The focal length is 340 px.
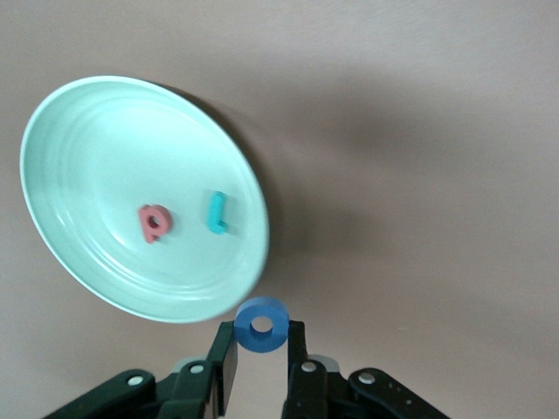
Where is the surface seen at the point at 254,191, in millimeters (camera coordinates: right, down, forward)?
(-18, -14, 225)

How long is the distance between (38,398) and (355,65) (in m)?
0.537

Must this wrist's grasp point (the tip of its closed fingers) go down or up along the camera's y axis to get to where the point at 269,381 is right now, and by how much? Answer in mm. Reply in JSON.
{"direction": "down", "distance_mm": 104}

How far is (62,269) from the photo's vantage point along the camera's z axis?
32.6 centimetres

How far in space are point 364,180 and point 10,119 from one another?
27.9 cm

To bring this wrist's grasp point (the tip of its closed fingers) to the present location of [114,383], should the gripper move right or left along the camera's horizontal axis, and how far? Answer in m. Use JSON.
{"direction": "left", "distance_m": 0.043}

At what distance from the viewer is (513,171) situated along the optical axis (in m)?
0.209

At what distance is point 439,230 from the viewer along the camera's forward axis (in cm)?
23.4

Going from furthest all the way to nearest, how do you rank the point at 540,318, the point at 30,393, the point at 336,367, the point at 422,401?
the point at 30,393, the point at 540,318, the point at 336,367, the point at 422,401

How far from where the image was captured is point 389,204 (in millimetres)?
234

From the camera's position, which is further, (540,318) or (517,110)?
(540,318)

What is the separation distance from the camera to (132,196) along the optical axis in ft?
0.882

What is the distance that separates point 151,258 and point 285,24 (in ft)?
0.690

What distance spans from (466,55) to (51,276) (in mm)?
392

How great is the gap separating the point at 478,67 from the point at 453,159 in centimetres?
5.4

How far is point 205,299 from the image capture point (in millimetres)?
281

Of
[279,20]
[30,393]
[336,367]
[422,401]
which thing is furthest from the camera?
[30,393]

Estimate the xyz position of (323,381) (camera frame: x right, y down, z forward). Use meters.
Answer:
(0.013, 0.055, 0.109)

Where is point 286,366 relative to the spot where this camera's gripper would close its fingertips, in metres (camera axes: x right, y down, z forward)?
(0.014, 0.083, 0.155)

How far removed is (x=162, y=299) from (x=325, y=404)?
233 mm

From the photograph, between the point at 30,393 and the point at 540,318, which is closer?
the point at 540,318

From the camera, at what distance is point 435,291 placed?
25.5 cm

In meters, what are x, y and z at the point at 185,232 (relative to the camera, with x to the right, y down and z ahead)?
(-0.078, 0.016, 0.273)

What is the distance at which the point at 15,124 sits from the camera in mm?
268

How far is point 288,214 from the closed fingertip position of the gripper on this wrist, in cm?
10.8

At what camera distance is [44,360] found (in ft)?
1.299

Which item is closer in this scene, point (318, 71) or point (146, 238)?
point (318, 71)
